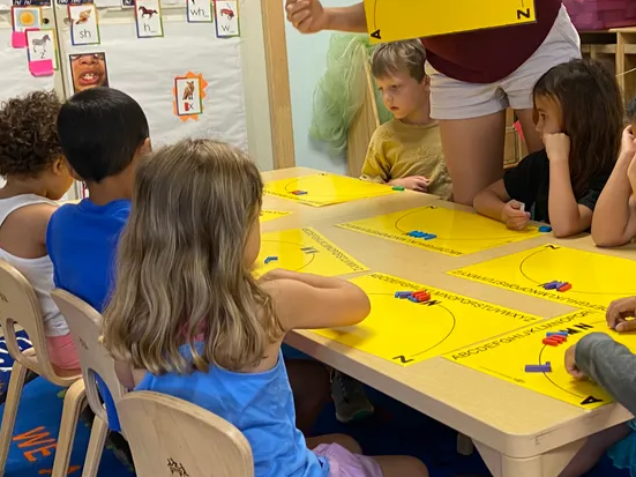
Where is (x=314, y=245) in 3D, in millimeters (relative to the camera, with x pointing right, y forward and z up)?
(-5, 2155, -14)

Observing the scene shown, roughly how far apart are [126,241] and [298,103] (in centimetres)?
313

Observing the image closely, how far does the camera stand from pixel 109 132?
2114 mm

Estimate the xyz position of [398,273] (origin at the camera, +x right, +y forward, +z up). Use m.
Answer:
(0.15, 1.88, -0.06)

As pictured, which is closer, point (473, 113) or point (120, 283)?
point (120, 283)

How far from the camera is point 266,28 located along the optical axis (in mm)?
4351

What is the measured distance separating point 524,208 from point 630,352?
1050mm

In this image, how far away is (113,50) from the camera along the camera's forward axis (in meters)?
4.08

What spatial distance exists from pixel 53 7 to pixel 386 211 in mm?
2056

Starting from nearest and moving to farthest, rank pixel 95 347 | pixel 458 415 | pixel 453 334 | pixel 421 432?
1. pixel 458 415
2. pixel 453 334
3. pixel 95 347
4. pixel 421 432

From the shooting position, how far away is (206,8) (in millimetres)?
4217

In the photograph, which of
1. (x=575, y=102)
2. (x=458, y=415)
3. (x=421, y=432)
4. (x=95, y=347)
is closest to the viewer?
(x=458, y=415)

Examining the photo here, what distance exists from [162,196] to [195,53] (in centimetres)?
290

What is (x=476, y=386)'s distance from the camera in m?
1.32

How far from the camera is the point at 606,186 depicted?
195 cm

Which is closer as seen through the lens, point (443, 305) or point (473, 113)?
point (443, 305)

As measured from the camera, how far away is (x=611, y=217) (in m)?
1.93

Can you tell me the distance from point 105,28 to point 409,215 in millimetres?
2106

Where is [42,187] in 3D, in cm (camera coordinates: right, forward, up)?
(-65, 252, 12)

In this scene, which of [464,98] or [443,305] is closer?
[443,305]

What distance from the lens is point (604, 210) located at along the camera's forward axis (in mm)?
1943

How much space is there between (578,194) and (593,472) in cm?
65

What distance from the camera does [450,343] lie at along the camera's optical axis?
4.88 feet
